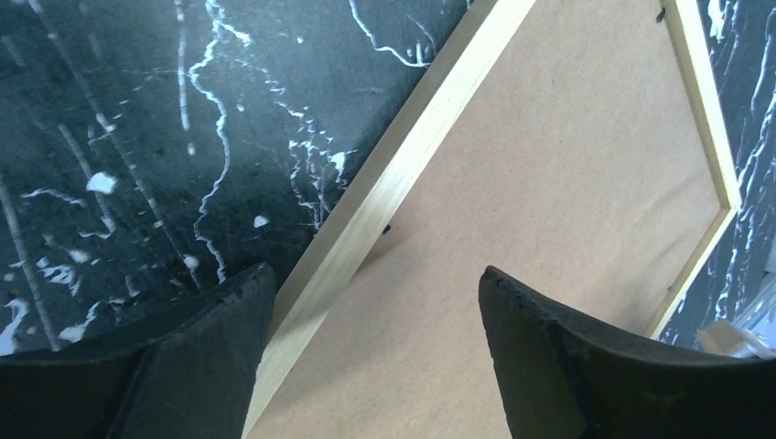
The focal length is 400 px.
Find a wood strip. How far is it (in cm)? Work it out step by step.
Position in the image: (378, 189)
Edge pixels: (346, 190), (389, 219)
Apparent size = √((389 - 346)² + (219 - 190)²) = 52 px
Physical size ≈ 2.0 cm
Distance from the camera = focal length × physical size / apparent size = 400 × 2.0 / 52 = 15.4 cm
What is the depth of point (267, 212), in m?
0.14
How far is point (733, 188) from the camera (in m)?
0.35
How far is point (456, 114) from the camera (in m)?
0.16
